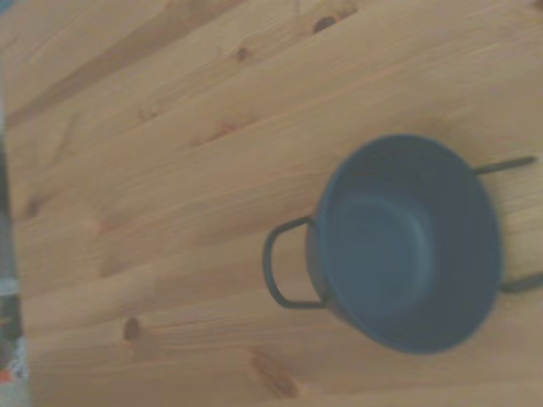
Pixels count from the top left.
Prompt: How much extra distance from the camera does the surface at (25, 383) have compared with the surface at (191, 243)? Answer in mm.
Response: 144 mm

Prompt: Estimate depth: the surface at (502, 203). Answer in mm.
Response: 335 mm

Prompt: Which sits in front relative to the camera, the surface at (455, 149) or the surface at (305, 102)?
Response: The surface at (455, 149)

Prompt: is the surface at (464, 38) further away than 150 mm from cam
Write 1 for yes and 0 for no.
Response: 1

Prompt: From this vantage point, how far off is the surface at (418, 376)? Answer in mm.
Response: 365 mm

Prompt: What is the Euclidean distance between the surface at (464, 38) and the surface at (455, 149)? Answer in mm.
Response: 73 mm

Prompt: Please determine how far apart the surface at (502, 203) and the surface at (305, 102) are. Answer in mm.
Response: 167 mm

